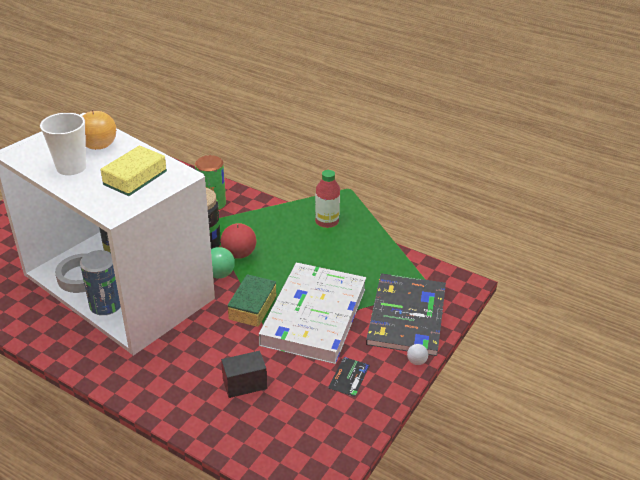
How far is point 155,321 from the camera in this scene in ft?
5.045

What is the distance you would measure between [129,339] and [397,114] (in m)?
2.457

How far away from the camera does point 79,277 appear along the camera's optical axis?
1686 mm

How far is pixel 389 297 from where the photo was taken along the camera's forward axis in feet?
5.412

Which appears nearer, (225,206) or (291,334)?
(291,334)

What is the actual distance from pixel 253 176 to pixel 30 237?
167.4 centimetres

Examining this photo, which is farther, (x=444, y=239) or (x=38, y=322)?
(x=444, y=239)

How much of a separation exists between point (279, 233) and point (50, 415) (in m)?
0.965

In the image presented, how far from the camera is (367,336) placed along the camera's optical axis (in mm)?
1558

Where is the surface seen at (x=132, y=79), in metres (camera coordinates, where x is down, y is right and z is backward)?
(-0.797, -0.931, -3.948)

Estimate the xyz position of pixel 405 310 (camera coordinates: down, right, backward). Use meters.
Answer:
(0.144, 0.174, -1.619)

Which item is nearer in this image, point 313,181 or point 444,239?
point 444,239

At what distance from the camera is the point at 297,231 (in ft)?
6.059

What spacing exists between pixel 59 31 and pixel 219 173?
298.1 cm

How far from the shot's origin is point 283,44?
4307mm

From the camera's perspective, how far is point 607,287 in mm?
2774

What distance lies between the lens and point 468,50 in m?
4.293
